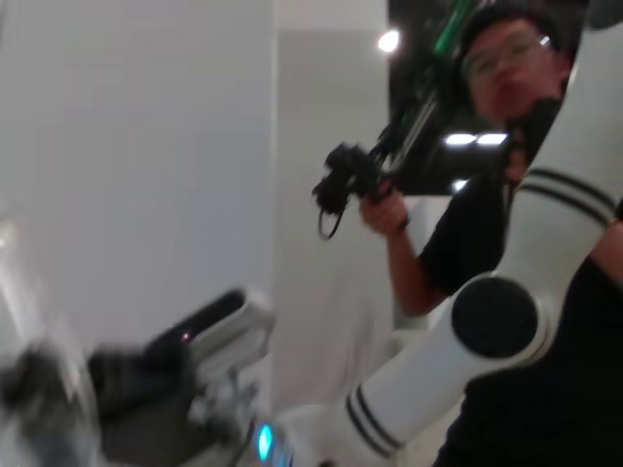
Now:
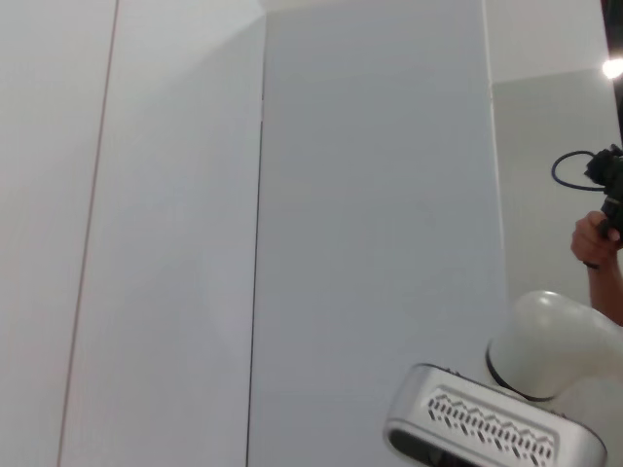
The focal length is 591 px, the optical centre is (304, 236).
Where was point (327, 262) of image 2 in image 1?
[75, 190]
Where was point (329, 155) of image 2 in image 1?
[85, 64]
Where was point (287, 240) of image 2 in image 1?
[24, 161]
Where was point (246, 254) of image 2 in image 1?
out of view
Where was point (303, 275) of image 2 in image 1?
[42, 204]
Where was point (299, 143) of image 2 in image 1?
[48, 44]
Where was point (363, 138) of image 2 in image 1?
[129, 51]
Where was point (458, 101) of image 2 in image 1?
[239, 27]
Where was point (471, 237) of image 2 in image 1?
[241, 176]
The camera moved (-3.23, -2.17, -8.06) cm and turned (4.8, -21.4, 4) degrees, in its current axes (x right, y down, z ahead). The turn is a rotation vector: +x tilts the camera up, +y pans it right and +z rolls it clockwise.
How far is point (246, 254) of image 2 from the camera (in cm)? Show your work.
Match in image 1: out of view, so can't triangulate
Depth ≈ 97.5 cm
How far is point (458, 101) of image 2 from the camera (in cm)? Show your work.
Match in image 1: (239, 27)
Lens distortion: small
Without the rotation = (239, 27) rotated by (-4.8, 21.4, -4) degrees = (449, 74)
Shift in y = 74 − 101 = -27 px
Pixels from centre = 74 − 236 = -162 px
Depth = (focal length × move down − pixels from centre × move ahead) / shift = (591 × (-2.17) − (-162) × (-8.06)) / (-27) = (-1282.47 − 1305.72) / (-27) = -2588.19 / (-27) = 95.9 cm
